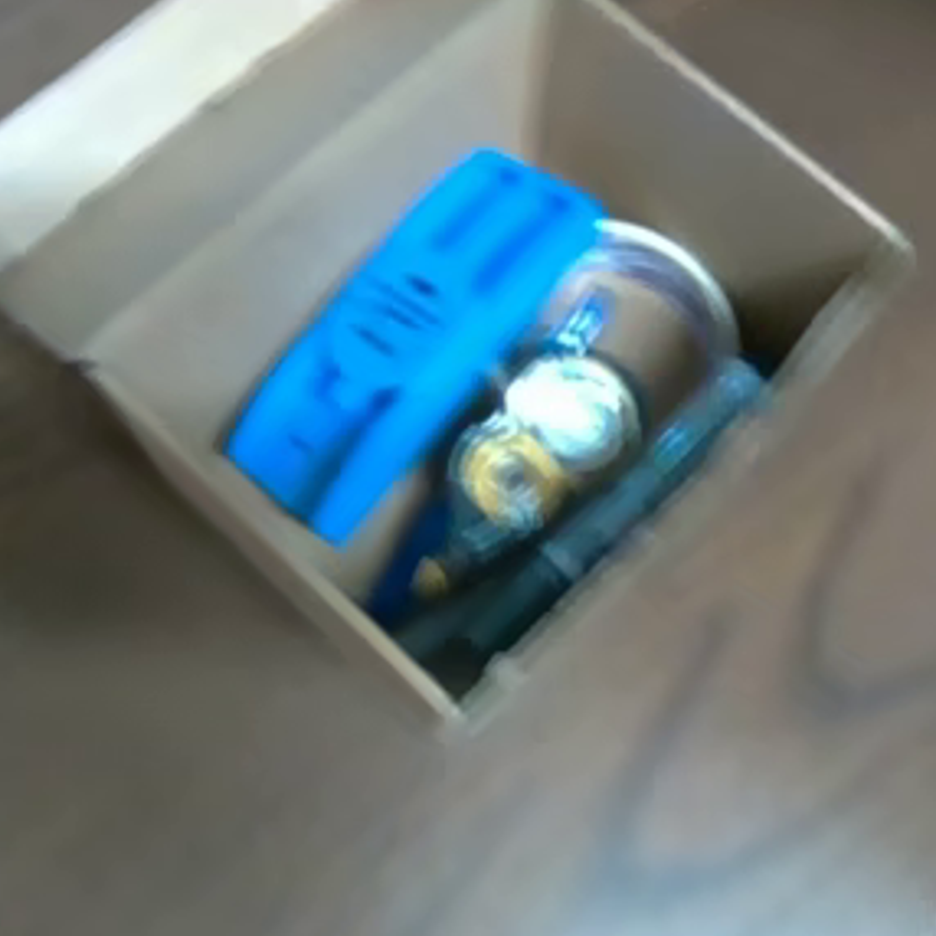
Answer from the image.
- Check the length of the blue eraser seen at (x=368, y=391). [inches] Answer in JSON.
- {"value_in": 5.7}
- depth of the blue eraser seen at (x=368, y=391)
[inches] Answer in JSON.
- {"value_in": 13.9}
